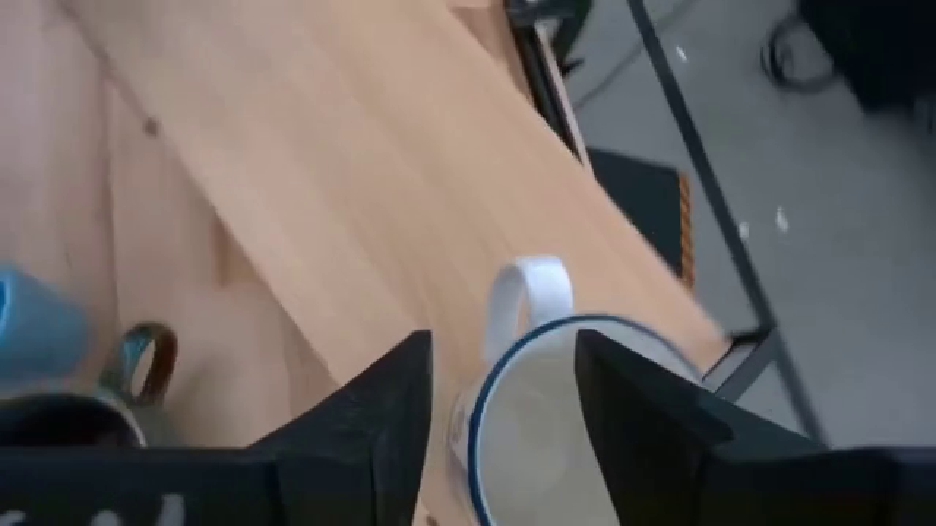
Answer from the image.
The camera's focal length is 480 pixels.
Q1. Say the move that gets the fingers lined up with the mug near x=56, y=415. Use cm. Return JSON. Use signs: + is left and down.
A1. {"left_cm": 23.1, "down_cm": 10.9}

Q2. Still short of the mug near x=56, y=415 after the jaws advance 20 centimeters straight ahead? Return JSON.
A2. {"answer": false}

